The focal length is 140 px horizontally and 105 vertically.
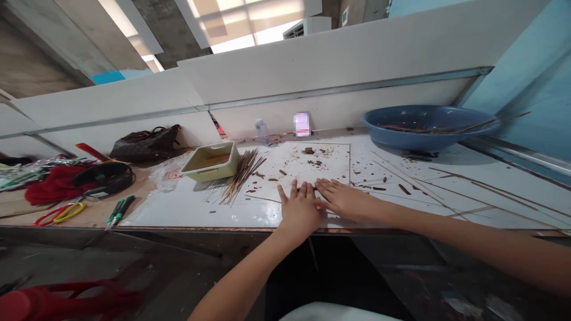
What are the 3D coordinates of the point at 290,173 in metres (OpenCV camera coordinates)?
(0.029, 0.066, 0.516)

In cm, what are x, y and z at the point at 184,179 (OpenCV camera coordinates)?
(-43.8, 11.2, 62.0)

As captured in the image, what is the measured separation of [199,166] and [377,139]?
0.84 m

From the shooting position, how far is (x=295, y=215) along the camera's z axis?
0.30 m

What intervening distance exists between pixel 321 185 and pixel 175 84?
35.71 inches

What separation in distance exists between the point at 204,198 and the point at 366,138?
78.7cm

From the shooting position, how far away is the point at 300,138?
79.7cm

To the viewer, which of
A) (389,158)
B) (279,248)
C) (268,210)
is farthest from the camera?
(389,158)

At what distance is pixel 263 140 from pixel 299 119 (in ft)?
0.80

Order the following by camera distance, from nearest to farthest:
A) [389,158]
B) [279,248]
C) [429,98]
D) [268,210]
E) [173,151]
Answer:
[279,248], [268,210], [389,158], [429,98], [173,151]

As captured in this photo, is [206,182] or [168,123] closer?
[206,182]

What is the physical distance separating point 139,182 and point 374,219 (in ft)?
3.24

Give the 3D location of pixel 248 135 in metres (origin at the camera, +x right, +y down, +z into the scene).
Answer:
(-0.229, -0.222, 0.937)

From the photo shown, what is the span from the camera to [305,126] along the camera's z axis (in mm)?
758

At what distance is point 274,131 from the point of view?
0.85 metres

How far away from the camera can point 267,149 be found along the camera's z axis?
0.73 meters

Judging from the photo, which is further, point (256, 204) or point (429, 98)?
point (429, 98)

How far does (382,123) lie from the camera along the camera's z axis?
2.223 ft

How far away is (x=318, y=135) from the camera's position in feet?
2.61

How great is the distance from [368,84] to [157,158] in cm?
118.8

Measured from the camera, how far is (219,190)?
0.51 meters

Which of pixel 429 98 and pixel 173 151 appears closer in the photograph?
pixel 429 98

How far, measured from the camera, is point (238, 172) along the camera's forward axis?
578mm
